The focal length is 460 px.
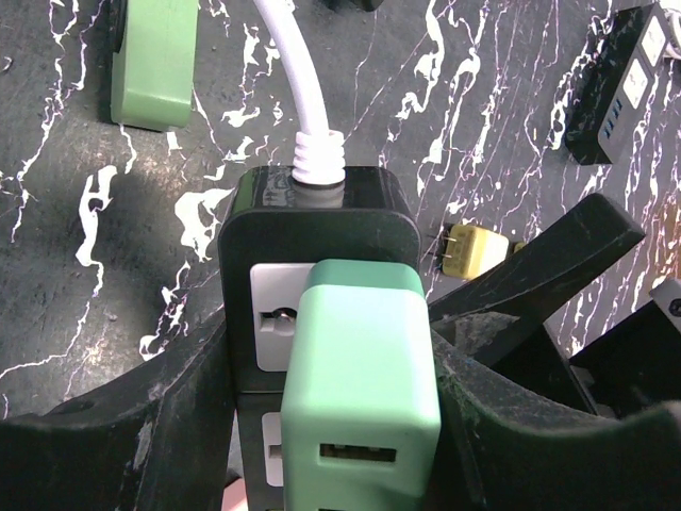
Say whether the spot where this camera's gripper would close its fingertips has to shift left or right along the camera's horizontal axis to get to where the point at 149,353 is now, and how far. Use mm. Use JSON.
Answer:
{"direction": "left", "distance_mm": 41}

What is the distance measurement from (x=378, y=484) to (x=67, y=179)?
0.687 feet

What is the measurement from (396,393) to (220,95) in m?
0.222

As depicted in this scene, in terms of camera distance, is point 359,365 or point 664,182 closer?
point 359,365

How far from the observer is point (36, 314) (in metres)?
0.219

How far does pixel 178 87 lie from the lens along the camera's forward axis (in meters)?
0.198

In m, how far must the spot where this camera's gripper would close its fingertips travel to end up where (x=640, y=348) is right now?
0.113

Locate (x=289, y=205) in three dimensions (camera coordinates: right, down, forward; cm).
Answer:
(-1.2, -1.1, 10.4)

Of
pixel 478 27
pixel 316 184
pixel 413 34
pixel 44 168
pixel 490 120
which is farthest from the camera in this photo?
pixel 490 120

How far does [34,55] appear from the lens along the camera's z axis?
0.204m

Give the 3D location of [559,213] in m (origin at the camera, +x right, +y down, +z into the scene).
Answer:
(0.213, -0.041, 0.454)

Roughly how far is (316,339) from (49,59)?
0.206 meters

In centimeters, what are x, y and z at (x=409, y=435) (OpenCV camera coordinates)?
(1.1, 3.0, 7.7)

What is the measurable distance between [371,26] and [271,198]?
0.796ft

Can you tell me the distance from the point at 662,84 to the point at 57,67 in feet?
1.985

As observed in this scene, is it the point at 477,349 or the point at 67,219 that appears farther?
the point at 67,219

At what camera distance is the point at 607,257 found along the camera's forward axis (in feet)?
0.508

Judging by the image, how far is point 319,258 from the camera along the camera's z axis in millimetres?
108

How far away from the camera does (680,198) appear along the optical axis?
604 mm

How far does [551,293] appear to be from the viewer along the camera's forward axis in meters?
0.161

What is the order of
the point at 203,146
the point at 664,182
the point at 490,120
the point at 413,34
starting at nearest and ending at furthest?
the point at 203,146, the point at 413,34, the point at 490,120, the point at 664,182

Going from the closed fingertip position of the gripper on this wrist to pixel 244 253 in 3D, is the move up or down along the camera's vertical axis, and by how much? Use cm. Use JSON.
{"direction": "up", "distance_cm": 2.0}

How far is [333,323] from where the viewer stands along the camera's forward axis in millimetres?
90

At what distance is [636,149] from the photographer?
0.521 meters

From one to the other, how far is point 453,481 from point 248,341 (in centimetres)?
5.9

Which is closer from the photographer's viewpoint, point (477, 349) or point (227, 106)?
point (477, 349)

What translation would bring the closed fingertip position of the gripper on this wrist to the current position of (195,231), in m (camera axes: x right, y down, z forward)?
(-0.075, -0.033, 0.108)
